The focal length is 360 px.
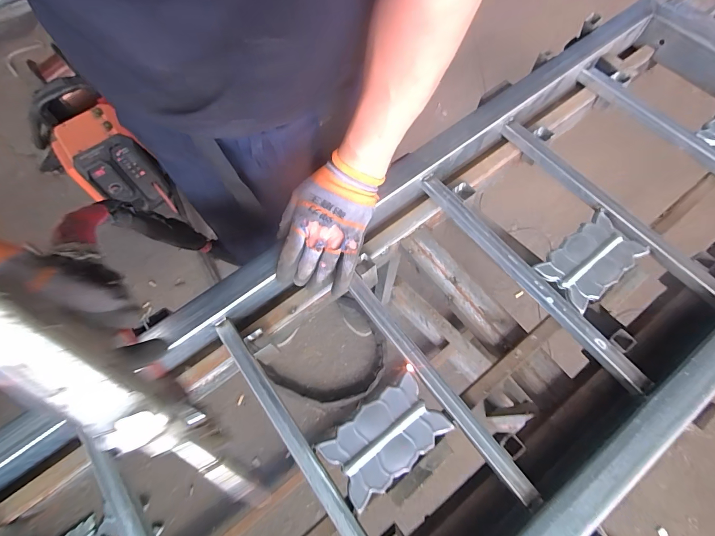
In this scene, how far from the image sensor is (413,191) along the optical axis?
0.531m

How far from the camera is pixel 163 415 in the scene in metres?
0.231

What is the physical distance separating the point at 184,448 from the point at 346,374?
103.0 cm

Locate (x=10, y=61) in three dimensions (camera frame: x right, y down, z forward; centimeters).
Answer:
(-190.6, -113.7, 196.7)

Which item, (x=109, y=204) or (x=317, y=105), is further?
(x=109, y=204)

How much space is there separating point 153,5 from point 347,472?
0.429 m

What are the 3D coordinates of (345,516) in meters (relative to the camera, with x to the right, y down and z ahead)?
(-0.012, 0.254, 0.364)

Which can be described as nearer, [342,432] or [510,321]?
[342,432]

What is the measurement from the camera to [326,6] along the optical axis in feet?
0.774

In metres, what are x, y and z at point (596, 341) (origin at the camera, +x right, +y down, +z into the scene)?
(0.285, 0.088, 0.427)

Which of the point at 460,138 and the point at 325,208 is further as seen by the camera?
the point at 460,138

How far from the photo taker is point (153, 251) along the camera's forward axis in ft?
4.183

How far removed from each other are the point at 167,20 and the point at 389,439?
0.414m

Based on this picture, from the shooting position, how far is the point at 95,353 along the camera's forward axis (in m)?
0.225

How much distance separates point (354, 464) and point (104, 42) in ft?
1.476

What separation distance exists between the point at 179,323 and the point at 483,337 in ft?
1.261

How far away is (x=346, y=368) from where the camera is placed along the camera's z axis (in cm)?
125.5

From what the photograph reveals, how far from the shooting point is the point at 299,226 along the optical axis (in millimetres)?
427

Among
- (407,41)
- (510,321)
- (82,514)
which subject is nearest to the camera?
(407,41)

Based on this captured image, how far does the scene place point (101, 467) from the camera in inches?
15.24

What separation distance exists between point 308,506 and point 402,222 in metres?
1.019

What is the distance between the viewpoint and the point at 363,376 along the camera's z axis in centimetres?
122.6

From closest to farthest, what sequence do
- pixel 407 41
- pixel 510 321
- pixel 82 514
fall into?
pixel 407 41 < pixel 510 321 < pixel 82 514
